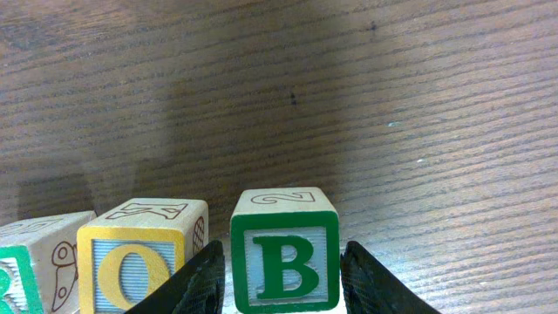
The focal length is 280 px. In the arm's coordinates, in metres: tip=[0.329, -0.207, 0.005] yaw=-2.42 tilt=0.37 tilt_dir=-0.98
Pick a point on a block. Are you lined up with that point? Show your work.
Block: pixel (285, 219)
Going straight down, the gripper lands at: (278, 257)
Error right in the picture: about 0.001 m
Error up in the picture: about 0.019 m
Picture right, in the arm's axes = (cos(yaw), sin(yaw)) = (cos(-2.42), sin(-2.42)) = (-0.751, -0.661)
Picture up, in the arm's axes = (-sin(yaw), cos(yaw)) = (0.661, -0.751)
Move = error right * picture right + error up * picture up = 0.001 * (-0.751, -0.661) + 0.019 * (0.661, -0.751) = (0.012, -0.015) m
Goal = tip + move = (0.329, -0.207) + (0.012, -0.015) = (0.341, -0.222) m
Distance to move = sqrt(0.012^2 + (-0.015)^2) = 0.019 m
Lined up (within 0.02 m)? 0.019 < 0.02, so yes
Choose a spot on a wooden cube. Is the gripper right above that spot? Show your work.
Wooden cube: pixel (37, 239)
Going straight down, the gripper lands at: (278, 257)
Error right in the picture: about -0.069 m
Error up in the picture: about 0.011 m
Picture right, in the arm's axes = (cos(yaw), sin(yaw)) = (cos(-2.42), sin(-2.42)) = (-0.751, -0.661)
Picture up, in the arm's axes = (-sin(yaw), cos(yaw)) = (0.661, -0.751)
Move = error right * picture right + error up * picture up = -0.069 * (-0.751, -0.661) + 0.011 * (0.661, -0.751) = (0.059, 0.037) m
Goal = tip + move = (0.329, -0.207) + (0.059, 0.037) = (0.388, -0.170) m
Distance to move = sqrt(0.059^2 + 0.037^2) = 0.070 m
Lined up (within 0.02 m)? 0.070 >= 0.02, so no
